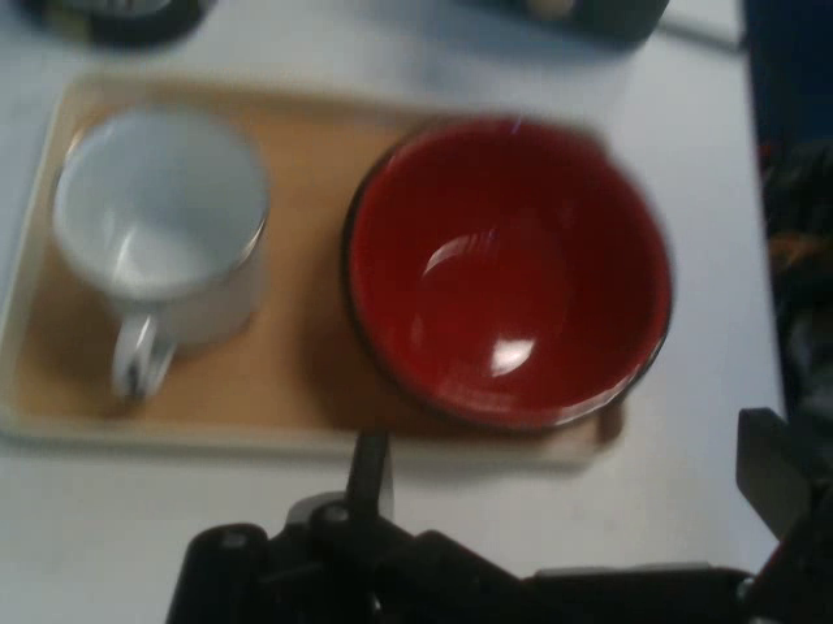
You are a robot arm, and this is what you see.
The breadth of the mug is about 7.9 centimeters.
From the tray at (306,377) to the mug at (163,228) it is 9.7 centimeters.
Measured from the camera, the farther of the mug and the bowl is the bowl.
